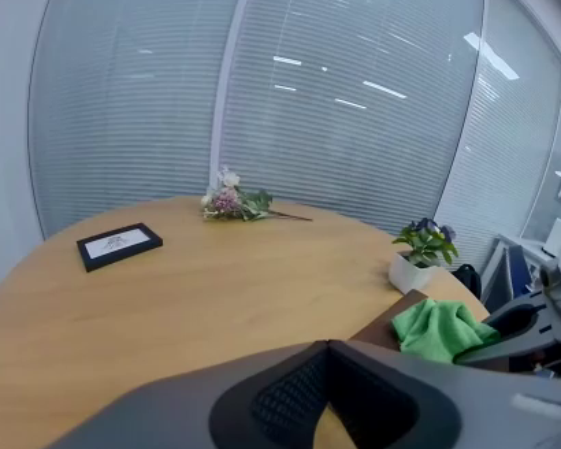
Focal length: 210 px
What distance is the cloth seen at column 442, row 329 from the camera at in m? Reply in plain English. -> From where the picture was taken, the cloth seen at column 442, row 329 is about 0.141 m away.
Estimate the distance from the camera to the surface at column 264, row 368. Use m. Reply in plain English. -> The surface at column 264, row 368 is at a depth of 0.076 m.
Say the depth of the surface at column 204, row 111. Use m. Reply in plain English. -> Seen from the camera, the surface at column 204, row 111 lies at a depth of 0.732 m.
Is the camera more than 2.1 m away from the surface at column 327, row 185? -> no
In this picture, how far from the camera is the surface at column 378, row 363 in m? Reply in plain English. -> From where the picture was taken, the surface at column 378, row 363 is about 0.068 m away.
